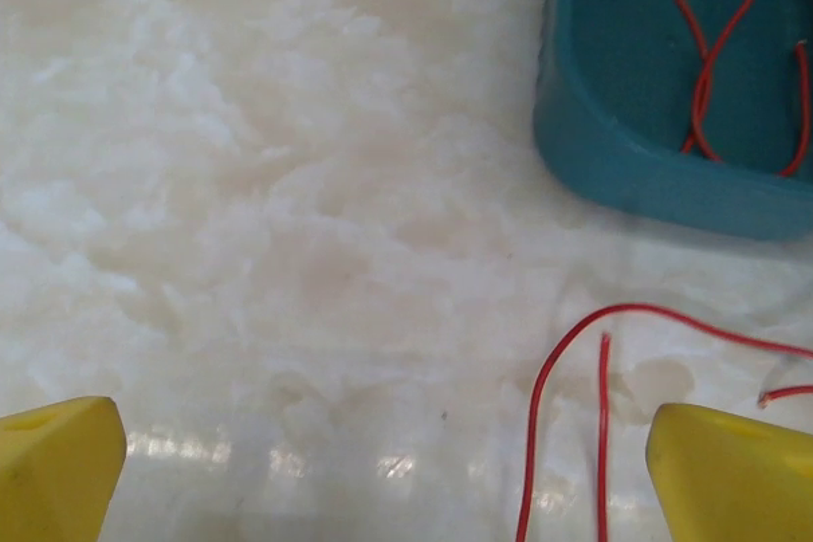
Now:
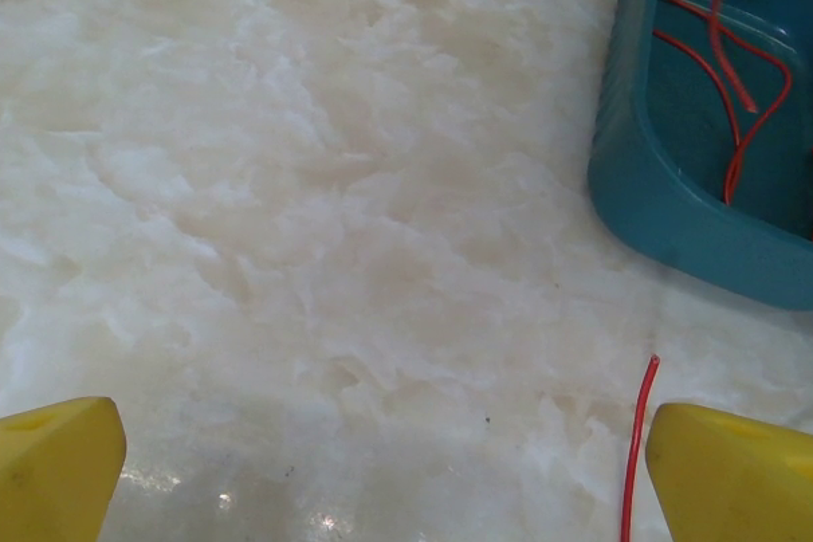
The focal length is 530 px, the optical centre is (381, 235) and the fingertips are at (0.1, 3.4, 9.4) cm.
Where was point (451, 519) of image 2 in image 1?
[414, 528]
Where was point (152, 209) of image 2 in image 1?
[65, 250]
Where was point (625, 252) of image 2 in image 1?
[585, 206]
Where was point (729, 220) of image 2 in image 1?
[680, 167]
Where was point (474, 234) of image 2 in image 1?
[413, 215]
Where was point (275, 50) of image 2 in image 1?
[176, 48]
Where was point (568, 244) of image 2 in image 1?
[518, 208]
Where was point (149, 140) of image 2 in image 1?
[53, 175]
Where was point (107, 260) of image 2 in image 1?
[26, 314]
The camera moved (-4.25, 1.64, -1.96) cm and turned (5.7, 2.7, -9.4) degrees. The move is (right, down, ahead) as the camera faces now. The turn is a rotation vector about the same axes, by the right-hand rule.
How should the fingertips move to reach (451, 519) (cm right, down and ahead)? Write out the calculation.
Match in image 1: (414, 528)
Lens distortion: small
With the camera's turn undone = (414, 528) rotated by (-5.7, -2.7, 9.4) degrees = (335, 600)
Parallax in x = 335 − 451 = -116 px
Pixels from centre = 335 − 381 = -46 px
Depth = (focal length × move right − pixels from centre × move ahead) / parallax = (530 × (-4.25) − (-46) × (-1.96)) / (-116) = (-2252.5 − 90.16) / (-116) = -2342.66 / (-116) = 20.2 cm
Right of the camera ≈ 2.7 cm
Down from the camera ≈ 11.0 cm
From the fingertips = (right, down, depth) − fingertips = (2.7, 11.0, 20.2) − (0.1, 3.4, 9.4) = (2.6, 7.6, 10.8) cm
Between the fingers? no
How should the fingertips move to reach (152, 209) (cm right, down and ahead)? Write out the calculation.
Match in image 1: (65, 250)
Lens distortion: small
With the camera's turn undone = (65, 250) rotated by (-5.7, -2.7, 9.4) degrees = (27, 248)
Parallax in x = 27 − 152 = -125 px
Pixels from centre = 27 − 381 = -354 px
Depth = (focal length × move right − pixels from centre × move ahead) / parallax = (530 × (-4.25) − (-354) × (-1.96)) / (-125) = (-2252.5 − 693.84) / (-125) = -2946.34 / (-125) = 23.6 cm
Right of the camera = (x − centre x) × depth / focal length = (152 − 381) × 23.6 / 530 = -10.2 cm
Down from the camera = (y − centre y) × depth / focal length = (209 − 235) × 23.6 / 530 = -1.2 cm
From the fingertips = (right, down, depth) − fingertips = (-10.2, -1.2, 23.6) − (0.1, 3.4, 9.4) = (-10.3, -4.6, 14.2) cm
Between the fingers? no
